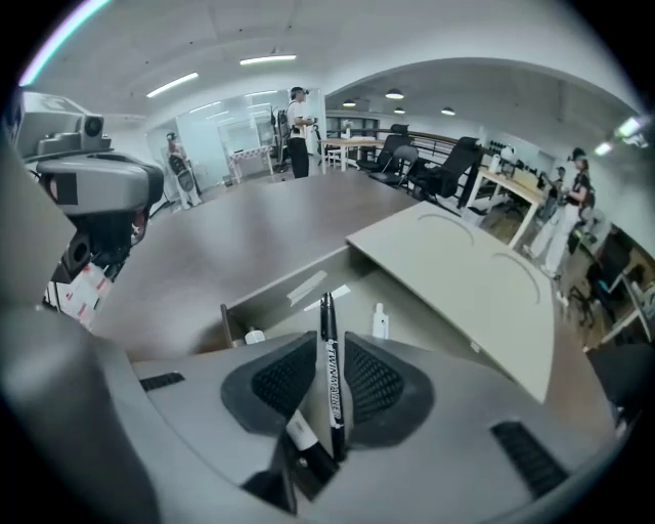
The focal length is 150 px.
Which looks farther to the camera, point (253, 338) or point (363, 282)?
point (363, 282)

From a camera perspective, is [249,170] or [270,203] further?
[249,170]

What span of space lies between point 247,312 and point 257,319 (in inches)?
0.67

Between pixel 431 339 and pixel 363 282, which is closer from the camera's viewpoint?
pixel 431 339

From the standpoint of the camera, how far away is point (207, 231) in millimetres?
291

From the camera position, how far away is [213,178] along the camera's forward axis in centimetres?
335.8

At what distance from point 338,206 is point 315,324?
0.259 metres

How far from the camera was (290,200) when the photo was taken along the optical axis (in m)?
0.369

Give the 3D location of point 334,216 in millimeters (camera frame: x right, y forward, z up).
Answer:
(5, 294, 82)

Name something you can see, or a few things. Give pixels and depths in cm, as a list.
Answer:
- black marker (330,368): 11.8 cm
- small white bottle (381,321): 13.3 cm
- box (267,289): 13.5 cm

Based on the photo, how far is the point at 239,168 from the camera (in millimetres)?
3484

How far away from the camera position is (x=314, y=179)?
0.489m

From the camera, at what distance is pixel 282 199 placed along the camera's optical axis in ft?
1.245

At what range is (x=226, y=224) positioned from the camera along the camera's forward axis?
304mm

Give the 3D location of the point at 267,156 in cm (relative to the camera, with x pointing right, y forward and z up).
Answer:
(-170.8, 350.3, 273.6)

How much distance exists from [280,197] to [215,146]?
479.6 centimetres

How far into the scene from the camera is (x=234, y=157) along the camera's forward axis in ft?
10.267

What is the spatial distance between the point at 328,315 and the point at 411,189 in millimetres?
2436
